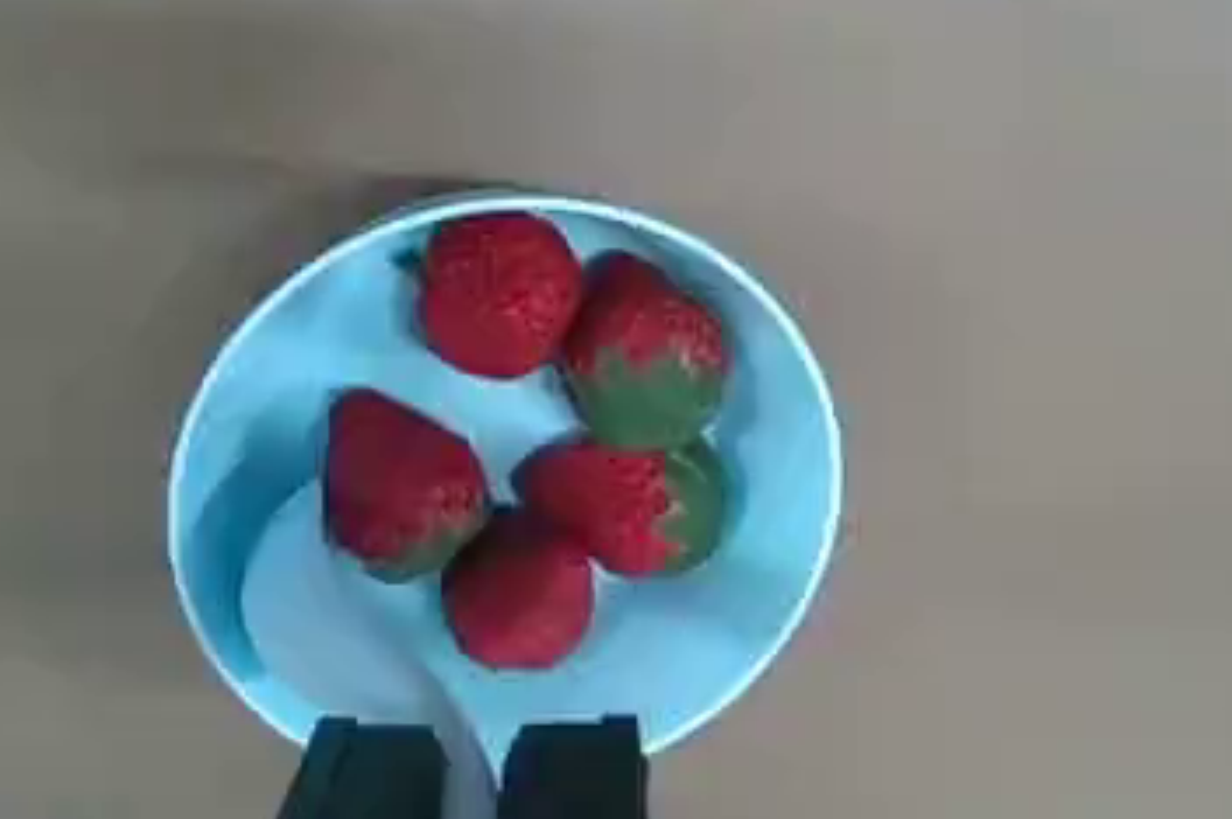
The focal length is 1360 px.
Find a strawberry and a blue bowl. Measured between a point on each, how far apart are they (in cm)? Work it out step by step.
Strawberry: at (400, 488), depth ≈ 25.4 cm
Blue bowl: at (673, 645), depth ≈ 27.3 cm
Offset across the image ≈ 6.2 cm
Depth offset = 27.3 - 25.4 = 1.9 cm
Distance = √(offset across the image² + depth offset²) = √(6.2² + 1.9²) = 6.5 cm
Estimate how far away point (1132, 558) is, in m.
0.331
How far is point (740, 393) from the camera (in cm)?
26.7
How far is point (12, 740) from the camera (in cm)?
28.8
